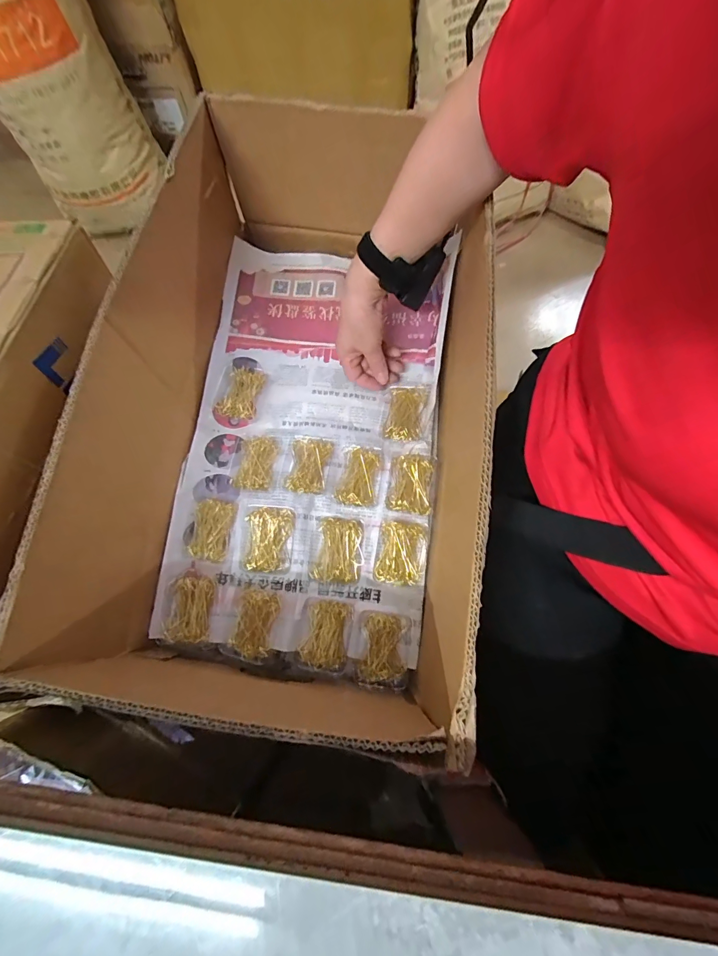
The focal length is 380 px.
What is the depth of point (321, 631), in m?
0.425
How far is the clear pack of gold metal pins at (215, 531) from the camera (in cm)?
45.7
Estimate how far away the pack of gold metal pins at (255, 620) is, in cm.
42.7
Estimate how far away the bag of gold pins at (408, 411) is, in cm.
49.5
